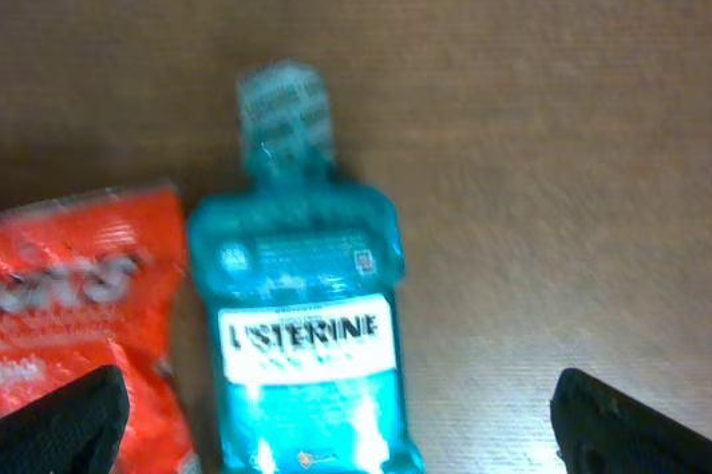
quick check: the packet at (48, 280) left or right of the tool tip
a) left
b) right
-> a
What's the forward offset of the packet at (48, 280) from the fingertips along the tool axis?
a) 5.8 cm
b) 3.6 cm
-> a
